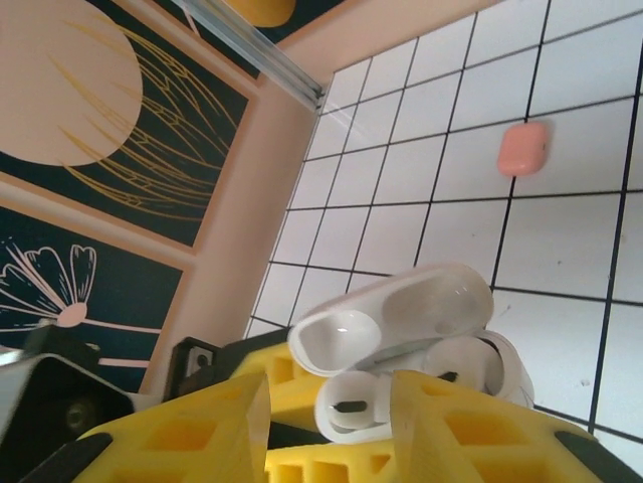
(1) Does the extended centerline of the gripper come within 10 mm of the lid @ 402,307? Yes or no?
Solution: no
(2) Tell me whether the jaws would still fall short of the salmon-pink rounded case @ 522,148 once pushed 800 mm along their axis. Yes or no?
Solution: no
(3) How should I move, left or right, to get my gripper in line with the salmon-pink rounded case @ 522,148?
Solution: right
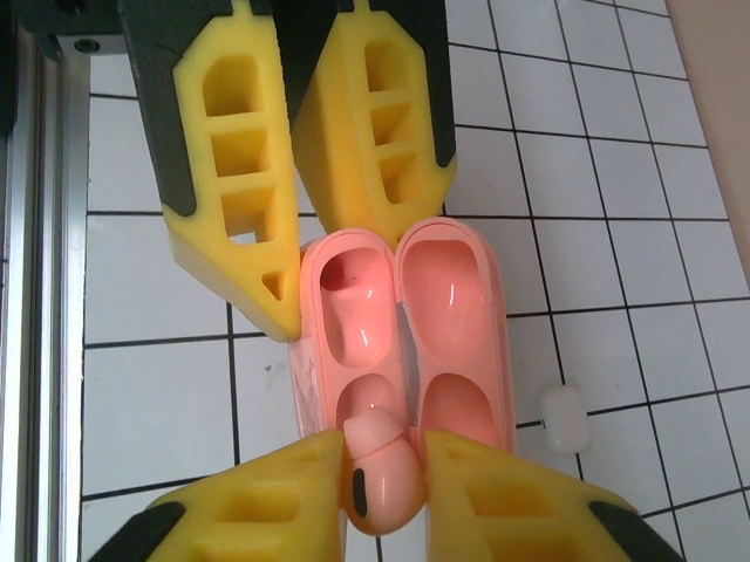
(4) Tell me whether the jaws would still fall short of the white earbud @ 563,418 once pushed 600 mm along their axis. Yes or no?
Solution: no
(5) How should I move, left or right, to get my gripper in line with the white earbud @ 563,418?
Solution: right
